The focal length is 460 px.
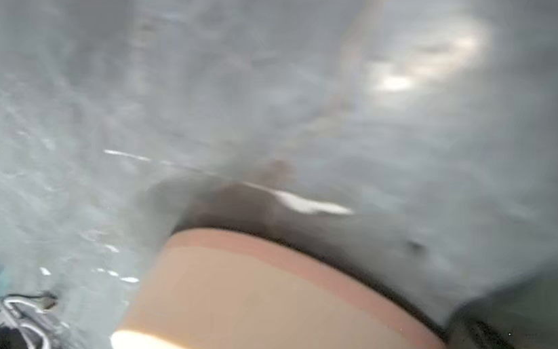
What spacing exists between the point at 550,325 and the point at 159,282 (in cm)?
8.3

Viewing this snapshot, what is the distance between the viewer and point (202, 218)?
0.402ft

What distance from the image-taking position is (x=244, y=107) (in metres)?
0.08

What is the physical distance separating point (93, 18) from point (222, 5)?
0.103 feet

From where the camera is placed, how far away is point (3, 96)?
0.12m

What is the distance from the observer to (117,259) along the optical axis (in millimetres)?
181

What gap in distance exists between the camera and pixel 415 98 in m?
0.07

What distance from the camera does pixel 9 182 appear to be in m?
0.18

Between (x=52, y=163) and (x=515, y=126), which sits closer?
(x=515, y=126)

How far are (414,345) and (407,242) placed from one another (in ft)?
0.09

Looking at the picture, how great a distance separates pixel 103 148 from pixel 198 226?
0.03 m

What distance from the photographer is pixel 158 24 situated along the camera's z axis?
0.248 feet

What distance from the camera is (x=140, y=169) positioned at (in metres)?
0.12

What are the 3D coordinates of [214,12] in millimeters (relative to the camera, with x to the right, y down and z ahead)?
(-10, -24, 69)

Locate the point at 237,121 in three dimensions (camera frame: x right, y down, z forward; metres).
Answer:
(-0.008, -0.010, 0.086)

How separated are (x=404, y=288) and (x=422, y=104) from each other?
50 mm

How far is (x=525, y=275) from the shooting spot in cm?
8.5

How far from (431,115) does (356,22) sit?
0.02 metres

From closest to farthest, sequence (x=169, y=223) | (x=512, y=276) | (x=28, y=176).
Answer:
(x=512, y=276)
(x=169, y=223)
(x=28, y=176)

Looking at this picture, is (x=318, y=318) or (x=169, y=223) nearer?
(x=318, y=318)

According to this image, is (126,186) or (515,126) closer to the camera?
(515,126)

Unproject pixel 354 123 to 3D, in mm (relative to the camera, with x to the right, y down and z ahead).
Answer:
(12, -8, 74)

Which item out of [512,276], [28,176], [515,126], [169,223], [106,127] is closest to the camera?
[515,126]
